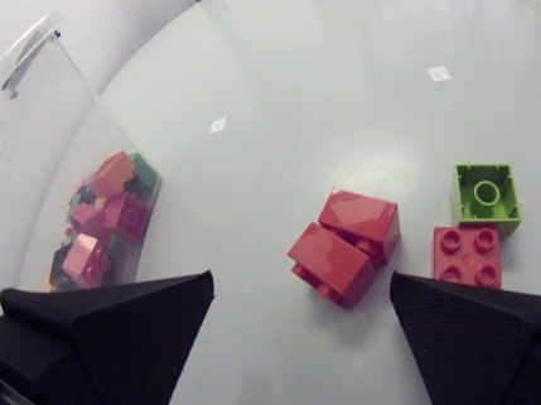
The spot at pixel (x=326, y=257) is 3 cm above the table.
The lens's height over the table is 14 cm.
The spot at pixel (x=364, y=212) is 3 cm above the table.
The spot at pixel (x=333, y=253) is 3 cm above the table.
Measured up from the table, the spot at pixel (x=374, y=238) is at 3 cm.
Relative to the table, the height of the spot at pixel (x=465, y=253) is 2 cm.
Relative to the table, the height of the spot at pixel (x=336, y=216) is 3 cm.
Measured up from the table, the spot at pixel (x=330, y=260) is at 3 cm.
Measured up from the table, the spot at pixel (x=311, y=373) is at 0 cm.
